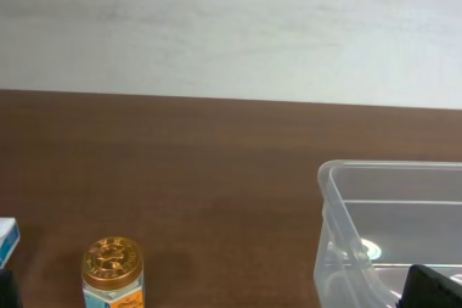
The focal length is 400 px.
Tell me the coordinates of the gold lid in the camera's frame of reference, where the axes are x right, y down, z forward, in m. Answer: (-0.068, 0.074, 0.258)
